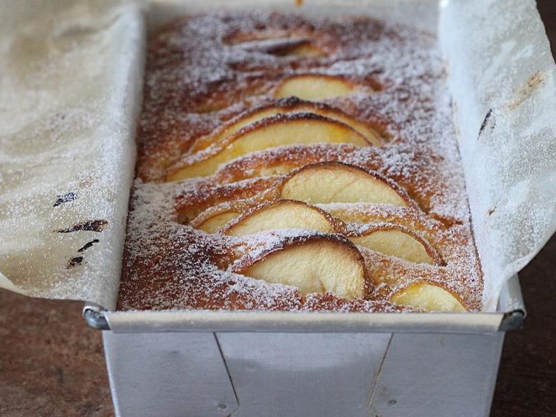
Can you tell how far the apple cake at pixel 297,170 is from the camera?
Roughly 46.2cm.
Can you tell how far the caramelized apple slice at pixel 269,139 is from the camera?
Roughly 48.9cm.
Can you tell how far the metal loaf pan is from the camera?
Roughly 39.7cm.
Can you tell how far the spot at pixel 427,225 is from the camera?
Roughly 45.6cm.
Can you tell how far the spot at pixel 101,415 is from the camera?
Roughly 45.5cm.
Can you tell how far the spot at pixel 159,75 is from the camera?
Roughly 53.7cm.
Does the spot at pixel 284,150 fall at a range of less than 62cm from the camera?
Yep.
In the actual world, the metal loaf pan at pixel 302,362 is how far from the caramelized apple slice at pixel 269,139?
Roughly 10.8cm.
